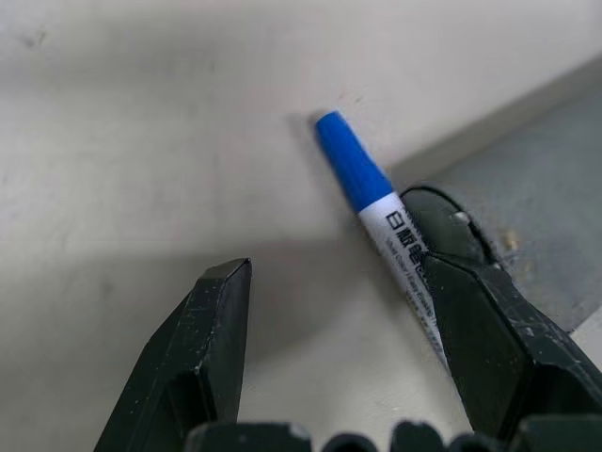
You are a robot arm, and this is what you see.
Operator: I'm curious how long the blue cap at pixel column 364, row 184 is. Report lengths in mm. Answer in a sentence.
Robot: The estimate for the length of the blue cap at pixel column 364, row 184 is 32 millimeters.
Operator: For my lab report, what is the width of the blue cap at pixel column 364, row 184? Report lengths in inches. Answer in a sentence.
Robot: The blue cap at pixel column 364, row 184 has a width of 0.4 inches.
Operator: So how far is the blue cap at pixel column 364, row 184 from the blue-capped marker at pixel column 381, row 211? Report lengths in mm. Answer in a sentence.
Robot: The blue cap at pixel column 364, row 184 and the blue-capped marker at pixel column 381, row 211 sit about 10 millimeters from each other.
